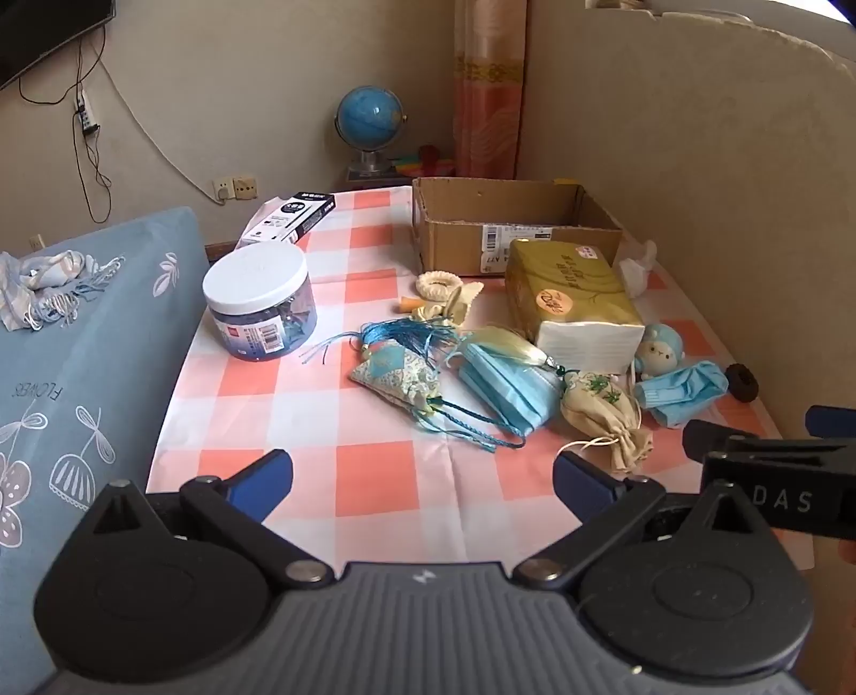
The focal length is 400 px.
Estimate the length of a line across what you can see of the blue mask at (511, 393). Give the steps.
Physical size ~ 8.5 cm
Edges: (458, 374), (557, 410)
Size in the image = sqrt((557 - 458)**2 + (410 - 374)**2) = 105 px
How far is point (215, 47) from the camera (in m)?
0.880
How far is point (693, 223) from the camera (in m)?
0.398
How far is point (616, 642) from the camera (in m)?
0.039
